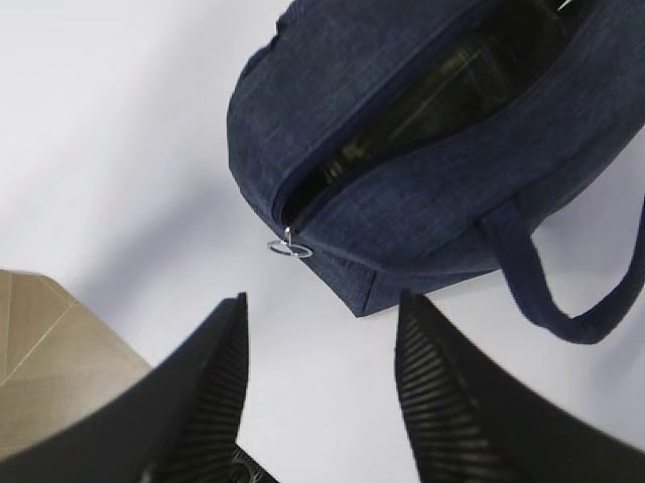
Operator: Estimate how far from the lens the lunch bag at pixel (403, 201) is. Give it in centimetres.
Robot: 22.6 centimetres
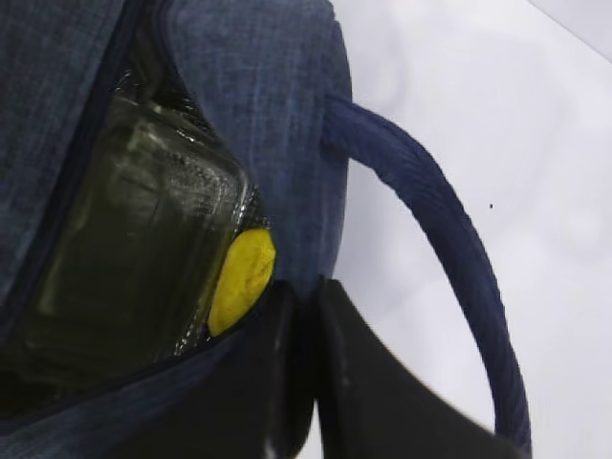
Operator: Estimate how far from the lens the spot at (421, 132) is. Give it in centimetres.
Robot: 36.0 centimetres
